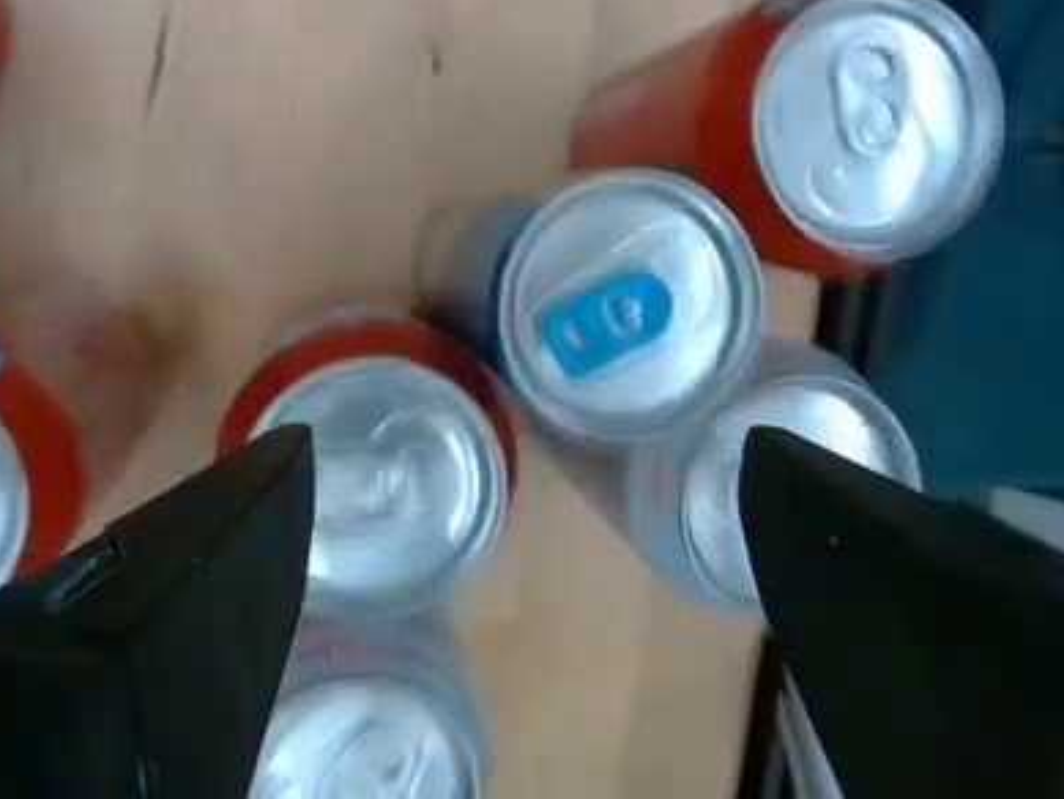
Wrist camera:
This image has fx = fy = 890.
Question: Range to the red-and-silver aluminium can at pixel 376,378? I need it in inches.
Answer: Around 6.8 inches

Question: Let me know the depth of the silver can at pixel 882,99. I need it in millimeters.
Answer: Around 178 millimeters

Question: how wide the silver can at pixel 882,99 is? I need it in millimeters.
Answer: Around 53 millimeters

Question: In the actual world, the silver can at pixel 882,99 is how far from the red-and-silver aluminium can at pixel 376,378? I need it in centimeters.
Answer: Around 11.6 centimeters

